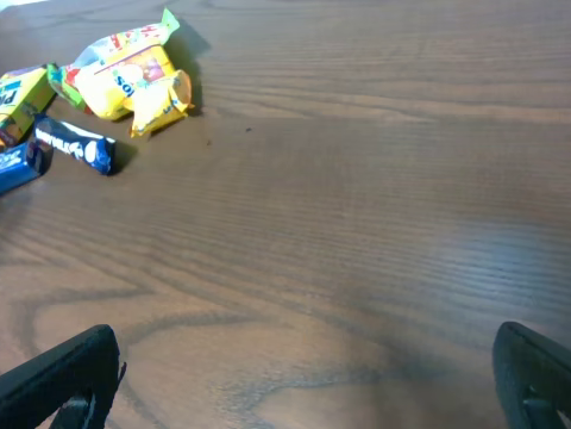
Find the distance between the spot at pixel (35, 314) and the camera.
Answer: 29.0 centimetres
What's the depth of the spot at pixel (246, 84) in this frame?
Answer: 39.6 centimetres
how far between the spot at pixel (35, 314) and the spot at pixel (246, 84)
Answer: 27.4 centimetres
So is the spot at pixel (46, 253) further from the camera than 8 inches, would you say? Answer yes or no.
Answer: yes
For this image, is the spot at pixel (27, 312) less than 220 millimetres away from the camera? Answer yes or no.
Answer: no
